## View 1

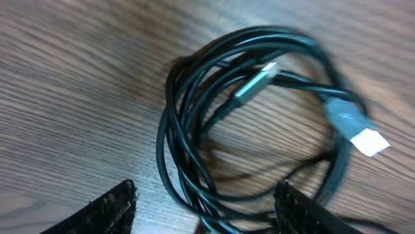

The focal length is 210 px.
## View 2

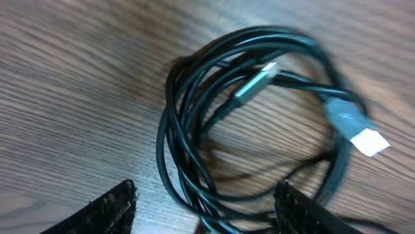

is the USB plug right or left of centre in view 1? right
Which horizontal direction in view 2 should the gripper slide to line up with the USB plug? right
